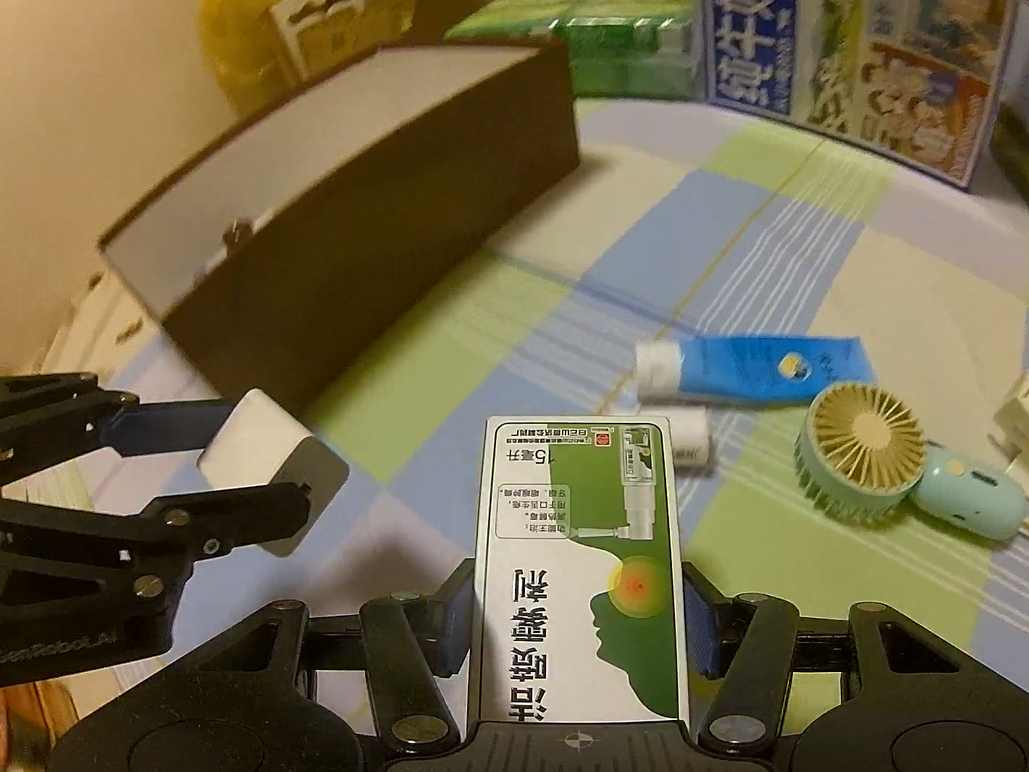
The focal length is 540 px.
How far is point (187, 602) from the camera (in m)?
0.238
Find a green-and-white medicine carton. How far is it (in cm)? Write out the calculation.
Position in the image: (579, 565)
Edge pixels: (475, 573), (681, 566)
Apparent size = √((681 − 475)² + (573 − 566)²) = 206 px
True size ≈ 4.8 cm
Depth = focal length × true size / apparent size = 540 × 4.8 / 206 = 12.6 cm
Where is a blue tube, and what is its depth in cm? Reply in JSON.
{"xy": [746, 370], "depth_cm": 27.3}
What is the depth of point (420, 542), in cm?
25.3
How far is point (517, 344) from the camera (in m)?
0.317
